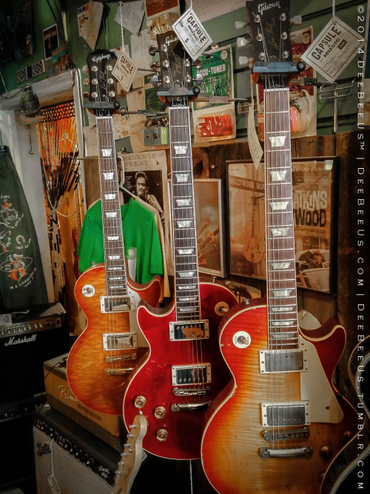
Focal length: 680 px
Input: how far away is the price tag @ (254, 138) from the camera in this shot
Answer in a sentence.
Output: I'd estimate 1.50 m.
Input: What is the depth value of the cherry red les paul guitar @ (192, 310)? Answer in a sentence.
Output: It's about 1.59 m away.
Input: how far away is the spot at (352, 55) from the camera in this shot
Tell me briefly.
Output: Somewhere near 1.51 m.
Input: From the camera, how far is the spot at (290, 415)? Answer in a sentence.
Output: I'd say 1.43 m.
Input: In this picture, how far from the camera is the spot at (169, 366)? Tell me briefly.
Output: 1.58 m.
